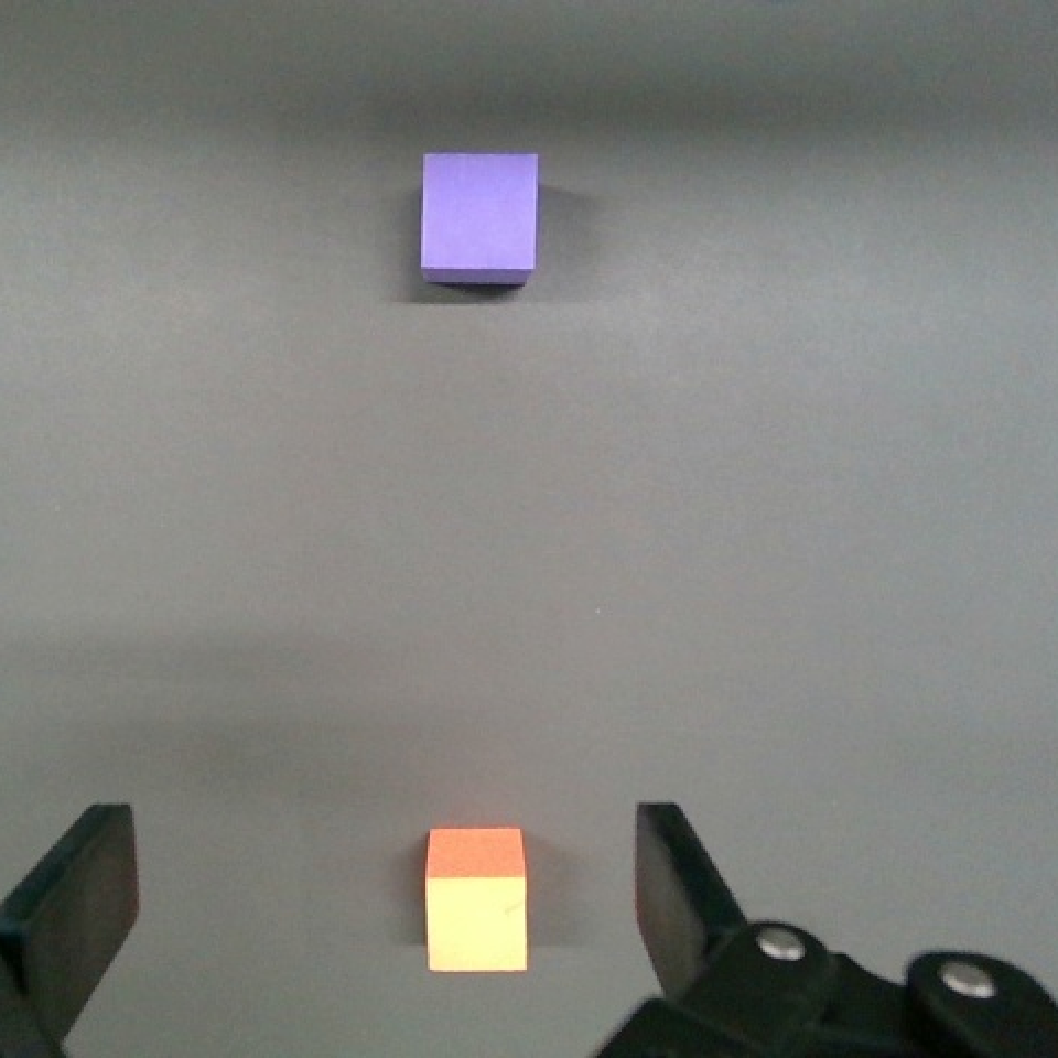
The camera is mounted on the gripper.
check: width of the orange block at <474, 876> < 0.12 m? Yes.
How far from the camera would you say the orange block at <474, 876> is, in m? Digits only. 0.512
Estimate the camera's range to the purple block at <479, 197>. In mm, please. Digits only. 453
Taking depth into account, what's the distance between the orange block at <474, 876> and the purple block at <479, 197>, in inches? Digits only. 15.4
